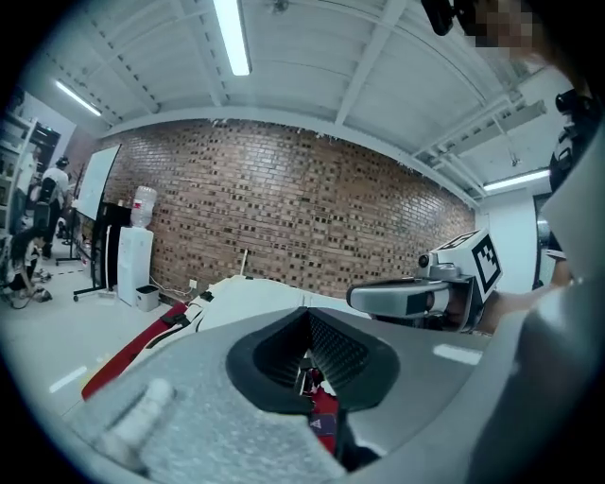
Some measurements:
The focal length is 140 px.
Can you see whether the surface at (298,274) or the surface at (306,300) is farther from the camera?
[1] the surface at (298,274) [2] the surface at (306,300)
1
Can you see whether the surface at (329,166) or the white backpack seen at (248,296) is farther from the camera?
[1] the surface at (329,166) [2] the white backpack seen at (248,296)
1
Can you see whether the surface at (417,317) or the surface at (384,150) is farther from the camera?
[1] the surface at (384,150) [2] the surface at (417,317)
1
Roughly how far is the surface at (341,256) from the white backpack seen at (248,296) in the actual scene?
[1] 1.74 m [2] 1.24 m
2
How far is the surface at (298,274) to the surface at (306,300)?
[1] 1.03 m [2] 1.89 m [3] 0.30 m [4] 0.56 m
1
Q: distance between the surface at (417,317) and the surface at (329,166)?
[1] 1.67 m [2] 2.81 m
1
